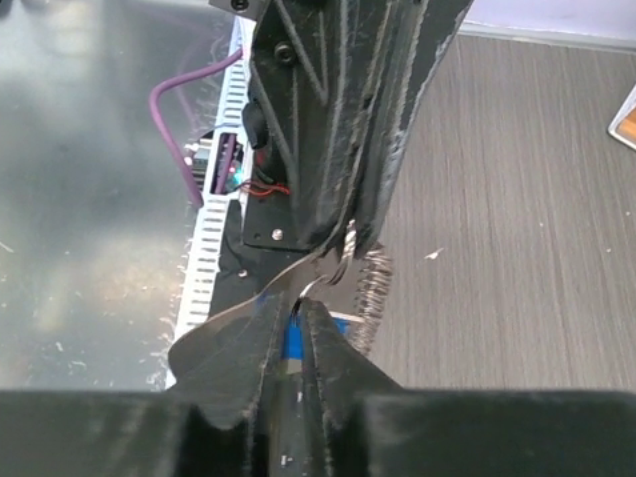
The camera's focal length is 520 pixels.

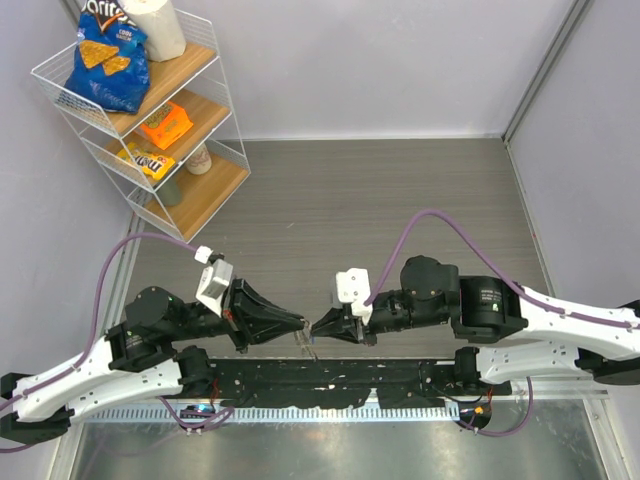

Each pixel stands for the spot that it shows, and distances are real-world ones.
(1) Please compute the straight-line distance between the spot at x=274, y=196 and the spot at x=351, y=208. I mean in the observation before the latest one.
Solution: 403mm
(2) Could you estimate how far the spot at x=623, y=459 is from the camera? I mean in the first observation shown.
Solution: 33mm
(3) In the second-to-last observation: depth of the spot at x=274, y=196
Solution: 534mm
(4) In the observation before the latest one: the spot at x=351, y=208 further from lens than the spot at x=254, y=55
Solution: no
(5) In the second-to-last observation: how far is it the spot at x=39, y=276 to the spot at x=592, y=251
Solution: 550mm
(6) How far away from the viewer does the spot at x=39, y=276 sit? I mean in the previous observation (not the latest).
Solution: 481mm
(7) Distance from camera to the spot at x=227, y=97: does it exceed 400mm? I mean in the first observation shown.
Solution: yes
